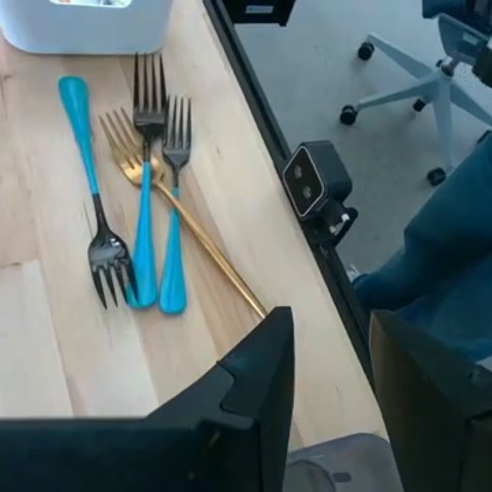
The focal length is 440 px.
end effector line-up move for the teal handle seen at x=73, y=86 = left 18.3 cm, then up 5.9 cm
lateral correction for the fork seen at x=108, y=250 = left
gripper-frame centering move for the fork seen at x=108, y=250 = left 13.6 cm, then down 4.7 cm
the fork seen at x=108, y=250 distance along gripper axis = 18.4 cm
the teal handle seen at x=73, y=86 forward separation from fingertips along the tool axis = 26.8 cm
